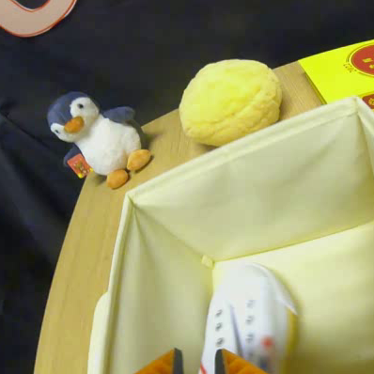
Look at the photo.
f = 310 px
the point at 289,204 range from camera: 9.5in
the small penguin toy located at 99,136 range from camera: 21.8in
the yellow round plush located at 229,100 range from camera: 15.9in
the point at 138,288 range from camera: 8.1in
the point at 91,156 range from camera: 22.5in
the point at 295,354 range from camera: 8.6in
